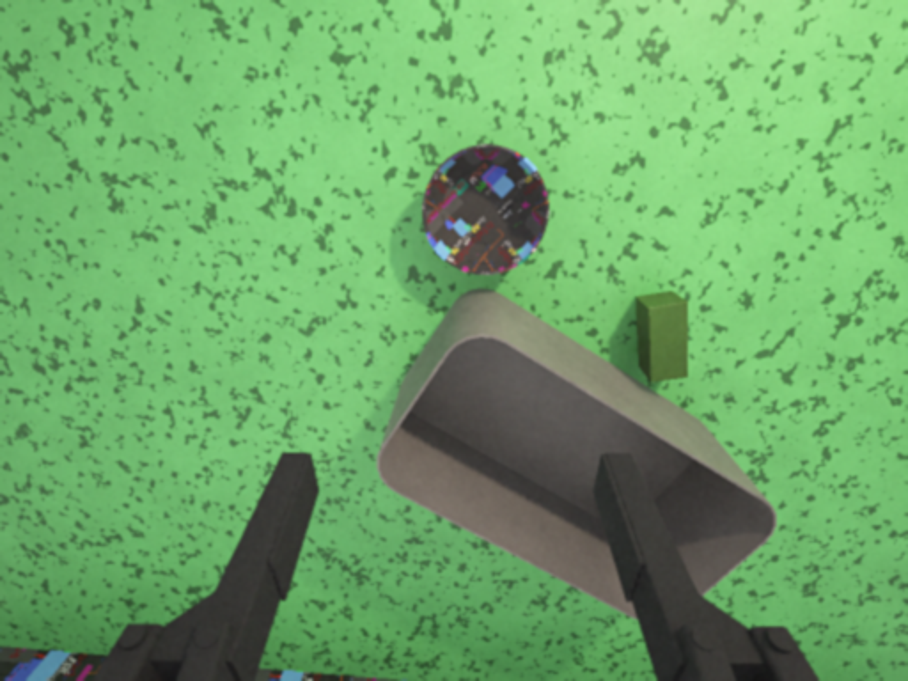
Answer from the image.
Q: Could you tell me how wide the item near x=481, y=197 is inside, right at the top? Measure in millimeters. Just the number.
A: 93
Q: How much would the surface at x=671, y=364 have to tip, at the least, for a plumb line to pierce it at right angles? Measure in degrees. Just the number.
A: 0
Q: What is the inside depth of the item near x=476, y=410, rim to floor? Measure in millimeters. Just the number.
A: 113
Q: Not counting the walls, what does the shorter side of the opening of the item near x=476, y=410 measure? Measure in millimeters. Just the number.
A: 145
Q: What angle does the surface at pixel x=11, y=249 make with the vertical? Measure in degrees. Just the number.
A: 90
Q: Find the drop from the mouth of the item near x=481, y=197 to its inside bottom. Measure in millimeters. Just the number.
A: 31
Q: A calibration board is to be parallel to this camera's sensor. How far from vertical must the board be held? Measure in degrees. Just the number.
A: 68
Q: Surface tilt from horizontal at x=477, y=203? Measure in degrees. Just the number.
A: 0
